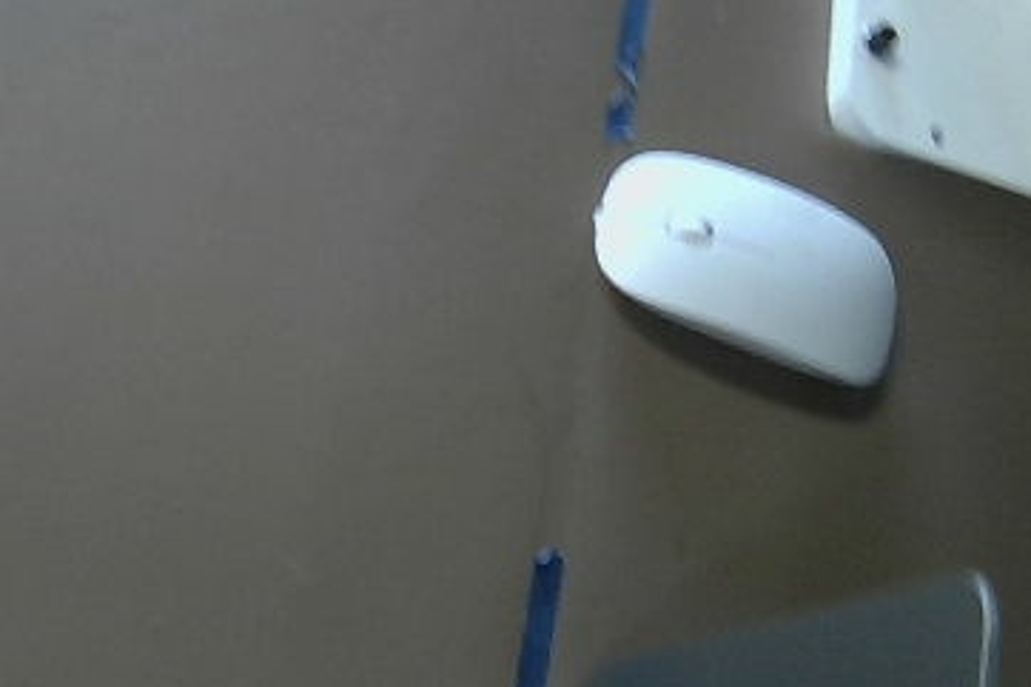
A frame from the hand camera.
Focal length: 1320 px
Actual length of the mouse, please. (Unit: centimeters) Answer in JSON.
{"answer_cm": 11.0}

